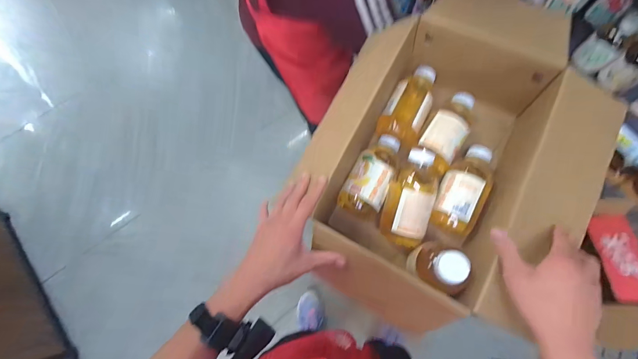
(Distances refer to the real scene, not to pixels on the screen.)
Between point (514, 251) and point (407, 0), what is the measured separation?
41.58 inches

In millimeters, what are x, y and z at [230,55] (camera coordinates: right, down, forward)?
(-485, -684, 1781)

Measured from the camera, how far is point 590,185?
17.82 inches

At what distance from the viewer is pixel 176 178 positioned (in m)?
1.749

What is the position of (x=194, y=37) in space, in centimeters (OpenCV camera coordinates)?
(-71.4, -81.4, 185.0)

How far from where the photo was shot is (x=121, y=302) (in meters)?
1.602

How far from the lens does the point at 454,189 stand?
526 millimetres

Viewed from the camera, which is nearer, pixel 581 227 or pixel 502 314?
pixel 502 314

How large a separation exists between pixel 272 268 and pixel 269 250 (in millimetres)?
24

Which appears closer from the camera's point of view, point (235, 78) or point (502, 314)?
point (502, 314)

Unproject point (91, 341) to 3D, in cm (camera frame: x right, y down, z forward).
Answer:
(-108.0, 76.8, 153.3)

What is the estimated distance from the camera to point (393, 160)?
56.1 cm

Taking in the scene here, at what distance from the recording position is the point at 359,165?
565mm

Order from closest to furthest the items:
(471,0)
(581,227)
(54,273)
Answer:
(581,227) → (471,0) → (54,273)

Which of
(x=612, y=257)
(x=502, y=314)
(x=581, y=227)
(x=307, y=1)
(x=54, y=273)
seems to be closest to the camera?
(x=502, y=314)

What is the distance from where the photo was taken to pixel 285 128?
1.933 meters

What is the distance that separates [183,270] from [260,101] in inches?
40.77

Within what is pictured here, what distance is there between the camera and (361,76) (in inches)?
21.11

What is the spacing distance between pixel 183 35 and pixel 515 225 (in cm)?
200.3

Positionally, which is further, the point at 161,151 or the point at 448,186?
the point at 161,151

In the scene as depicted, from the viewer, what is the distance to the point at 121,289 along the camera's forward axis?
5.283 feet

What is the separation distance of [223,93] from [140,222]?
0.807m

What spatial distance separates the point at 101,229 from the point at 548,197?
1.821m
